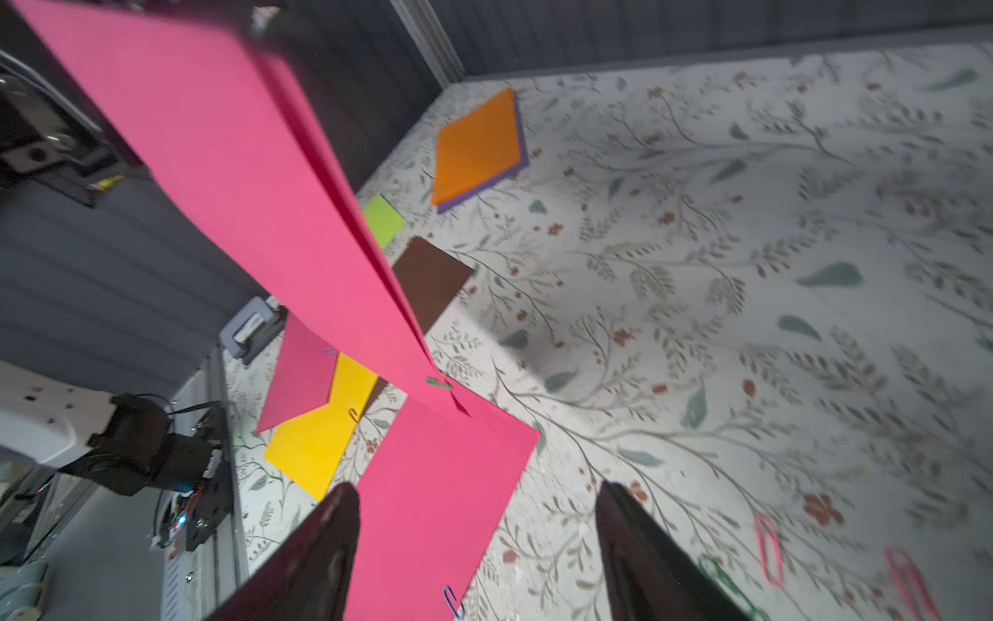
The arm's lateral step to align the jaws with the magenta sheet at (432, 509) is 4.2cm left.
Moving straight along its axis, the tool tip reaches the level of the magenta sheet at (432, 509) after 12.4cm.
